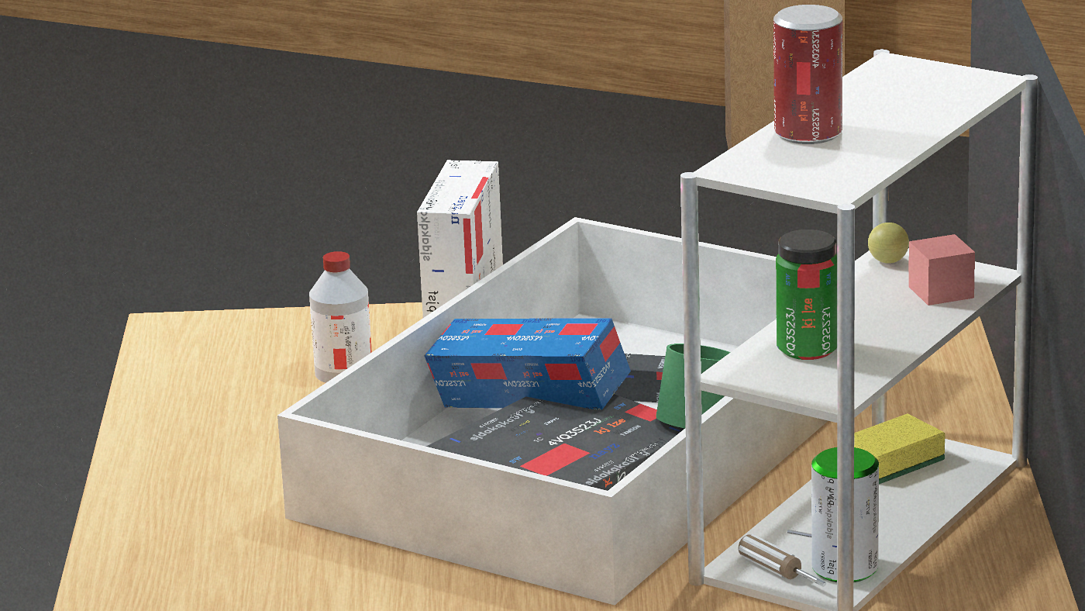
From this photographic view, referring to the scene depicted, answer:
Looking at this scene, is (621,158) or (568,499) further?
(621,158)

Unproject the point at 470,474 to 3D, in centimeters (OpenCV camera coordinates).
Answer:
(-7.2, 16.9, 322.4)

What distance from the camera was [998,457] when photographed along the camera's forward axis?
343.4cm

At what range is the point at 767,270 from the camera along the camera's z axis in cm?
366.9

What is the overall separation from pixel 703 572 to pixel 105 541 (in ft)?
2.06

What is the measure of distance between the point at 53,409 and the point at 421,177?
3.952ft

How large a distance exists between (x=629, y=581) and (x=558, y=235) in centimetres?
65.6

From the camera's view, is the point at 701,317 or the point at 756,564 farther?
the point at 701,317

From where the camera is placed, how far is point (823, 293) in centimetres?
313.6

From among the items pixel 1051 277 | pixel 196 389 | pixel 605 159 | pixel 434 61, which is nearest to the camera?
pixel 1051 277

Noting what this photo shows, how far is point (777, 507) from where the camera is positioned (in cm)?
334.6

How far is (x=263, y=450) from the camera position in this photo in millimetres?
3531

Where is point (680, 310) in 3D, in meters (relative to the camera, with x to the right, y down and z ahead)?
(0.160, 0.006, 3.755)

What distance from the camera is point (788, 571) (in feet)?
10.47

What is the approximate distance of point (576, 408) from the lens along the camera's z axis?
3.45m

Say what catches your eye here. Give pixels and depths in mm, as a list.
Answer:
- can [828, 514]: 3164 mm
- box [528, 362]: 3454 mm

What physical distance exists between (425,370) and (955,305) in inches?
24.35

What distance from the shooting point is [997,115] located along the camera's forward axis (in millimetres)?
3579
